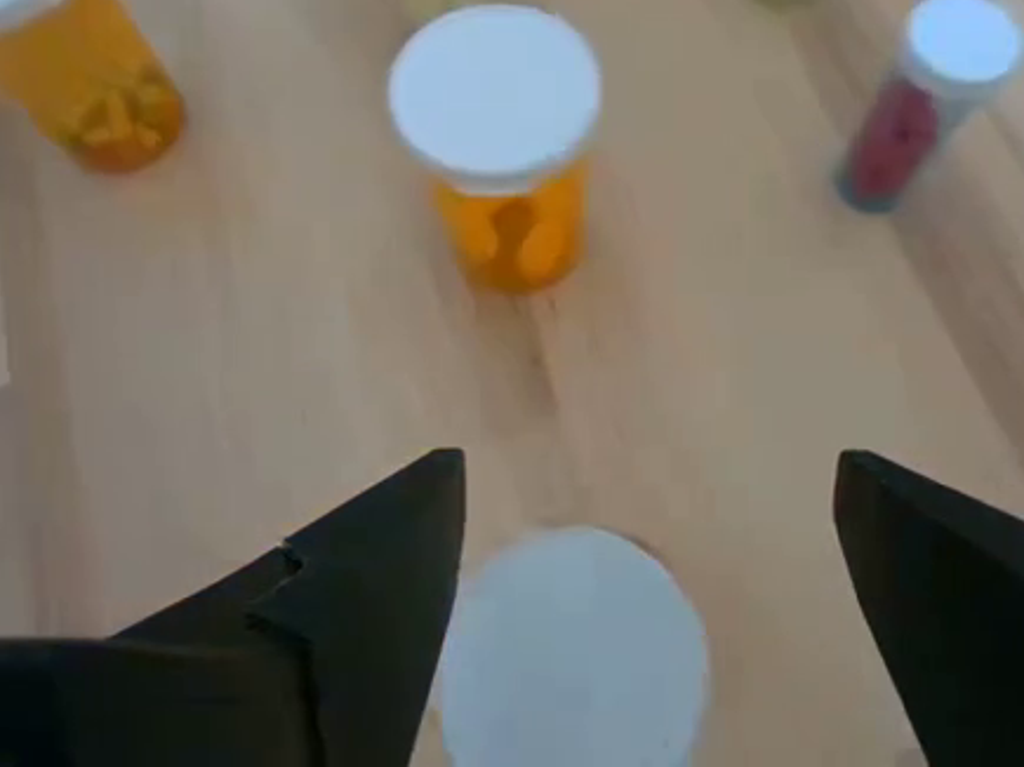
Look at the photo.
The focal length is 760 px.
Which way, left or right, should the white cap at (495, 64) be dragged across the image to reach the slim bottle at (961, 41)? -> right
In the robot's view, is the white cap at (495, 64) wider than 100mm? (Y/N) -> N
